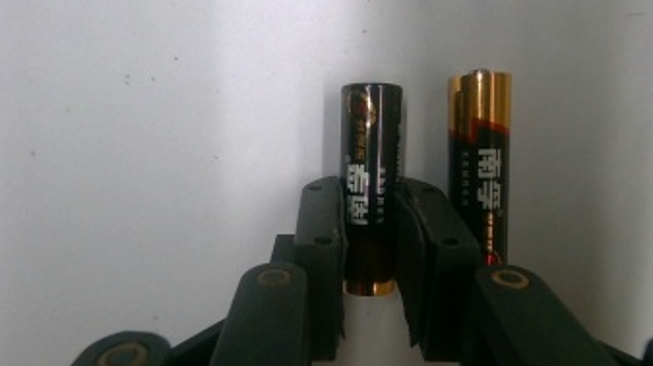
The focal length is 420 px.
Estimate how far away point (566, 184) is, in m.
0.11
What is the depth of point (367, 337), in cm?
11.5
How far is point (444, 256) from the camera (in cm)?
7.2
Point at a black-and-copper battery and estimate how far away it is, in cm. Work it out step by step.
Position in the image: (371, 99)
Edges: (372, 84), (372, 295)
Apparent size = 295 − 84 = 211 px
Actual size ≈ 4.3 cm
Depth = focal length × actual size / apparent size = 420 × 4.3 / 211 = 8.6 cm
